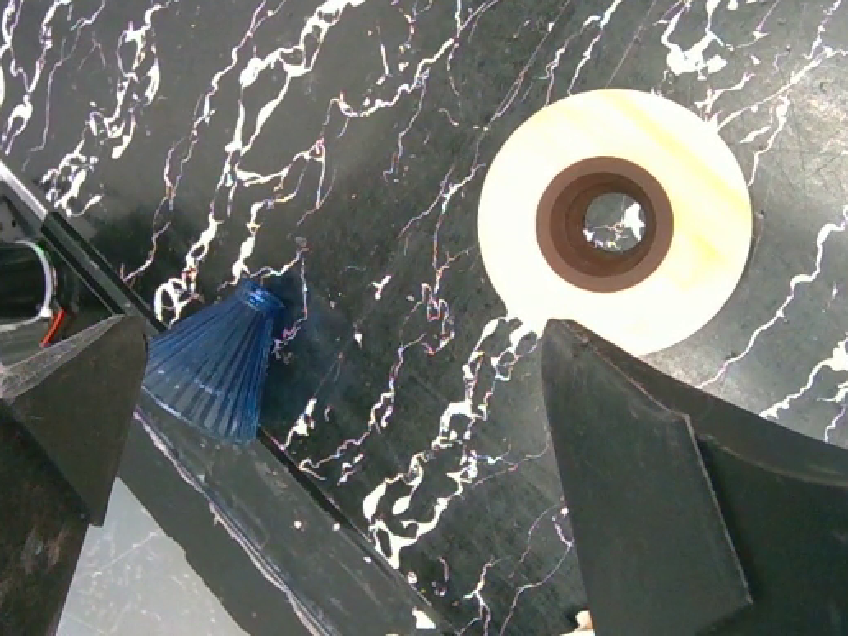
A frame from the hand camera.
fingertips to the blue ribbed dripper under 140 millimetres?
Nope.
